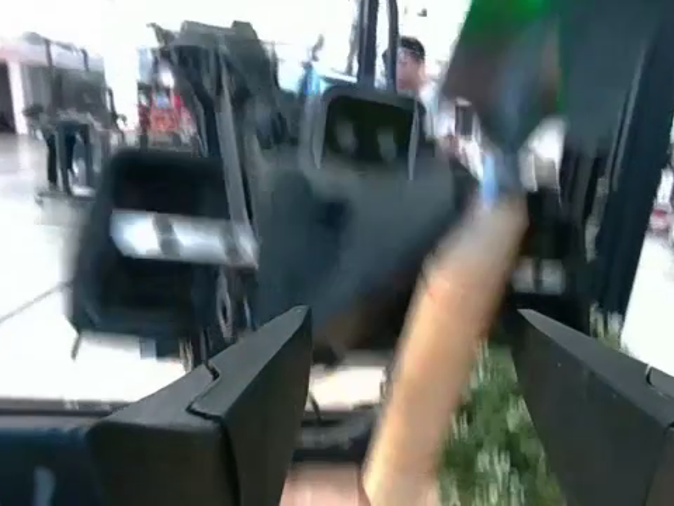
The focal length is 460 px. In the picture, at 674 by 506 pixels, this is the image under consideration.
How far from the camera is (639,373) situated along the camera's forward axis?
0.069 m

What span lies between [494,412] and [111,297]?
0.209 metres

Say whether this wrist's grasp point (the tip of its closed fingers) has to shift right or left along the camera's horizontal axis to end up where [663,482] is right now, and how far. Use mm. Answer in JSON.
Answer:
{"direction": "right", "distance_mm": 24}

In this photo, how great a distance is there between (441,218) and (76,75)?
4733 mm

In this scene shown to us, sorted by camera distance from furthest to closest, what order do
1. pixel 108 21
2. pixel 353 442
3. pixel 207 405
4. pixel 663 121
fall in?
pixel 108 21, pixel 353 442, pixel 663 121, pixel 207 405

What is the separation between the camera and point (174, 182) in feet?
0.539

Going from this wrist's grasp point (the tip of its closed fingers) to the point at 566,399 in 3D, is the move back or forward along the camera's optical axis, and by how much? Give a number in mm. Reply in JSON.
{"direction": "back", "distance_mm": 29}

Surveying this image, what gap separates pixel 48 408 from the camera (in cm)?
52.6

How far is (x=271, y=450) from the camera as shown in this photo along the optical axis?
0.247ft

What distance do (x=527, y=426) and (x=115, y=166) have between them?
9.28 inches

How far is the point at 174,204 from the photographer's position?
6.48 inches

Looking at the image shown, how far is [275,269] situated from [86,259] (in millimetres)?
57

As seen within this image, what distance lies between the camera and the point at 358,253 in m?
0.126

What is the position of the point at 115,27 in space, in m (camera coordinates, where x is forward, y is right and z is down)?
(3.770, -1.757, -1.802)

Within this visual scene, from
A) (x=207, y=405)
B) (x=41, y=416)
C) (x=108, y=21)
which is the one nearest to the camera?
(x=207, y=405)

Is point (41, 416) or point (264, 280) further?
point (41, 416)

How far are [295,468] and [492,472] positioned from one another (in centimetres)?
26.9

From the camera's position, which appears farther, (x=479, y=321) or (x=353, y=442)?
(x=353, y=442)

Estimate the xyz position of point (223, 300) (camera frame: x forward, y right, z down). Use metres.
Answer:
(0.165, -0.040, 0.017)

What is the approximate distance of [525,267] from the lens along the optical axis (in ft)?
0.638

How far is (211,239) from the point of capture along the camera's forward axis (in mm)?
164

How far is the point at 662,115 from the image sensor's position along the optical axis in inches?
14.83

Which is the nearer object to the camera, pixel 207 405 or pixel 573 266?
pixel 207 405

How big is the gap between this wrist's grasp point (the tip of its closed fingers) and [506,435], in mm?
180

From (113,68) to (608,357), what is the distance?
450.1 cm

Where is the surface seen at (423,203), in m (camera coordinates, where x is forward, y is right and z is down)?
(0.109, 0.021, -0.012)

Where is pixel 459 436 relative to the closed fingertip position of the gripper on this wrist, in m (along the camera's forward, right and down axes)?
(0.159, 0.055, 0.090)
